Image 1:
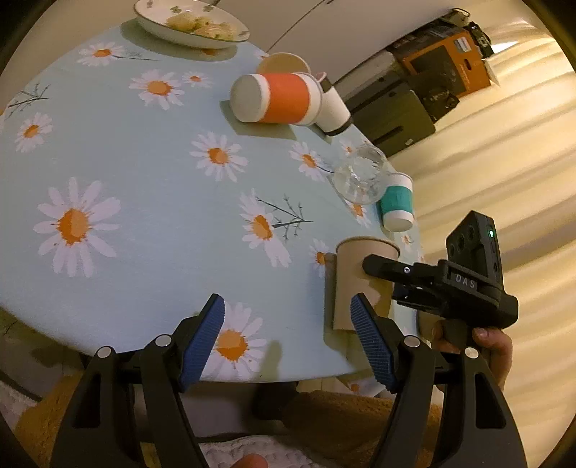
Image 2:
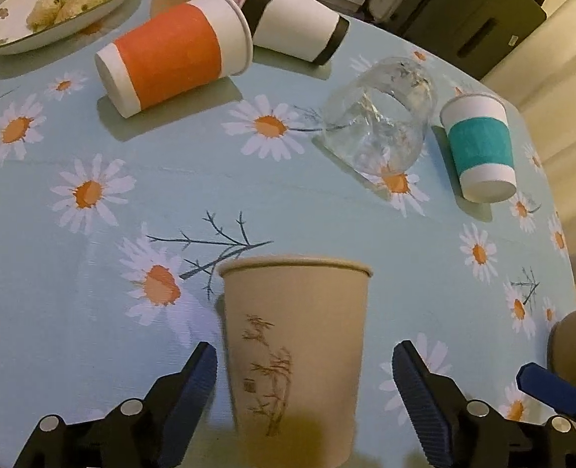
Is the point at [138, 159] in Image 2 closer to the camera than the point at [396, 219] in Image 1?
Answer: yep
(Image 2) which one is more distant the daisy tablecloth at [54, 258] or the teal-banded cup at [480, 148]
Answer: the teal-banded cup
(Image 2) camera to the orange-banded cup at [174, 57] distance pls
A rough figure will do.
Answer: 0.16 m
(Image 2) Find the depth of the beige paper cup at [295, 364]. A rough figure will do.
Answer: 0.11 m
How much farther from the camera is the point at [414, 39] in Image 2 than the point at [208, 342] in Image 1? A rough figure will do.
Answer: 0.83 m
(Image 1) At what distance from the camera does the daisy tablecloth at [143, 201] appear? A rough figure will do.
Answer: 0.13 m
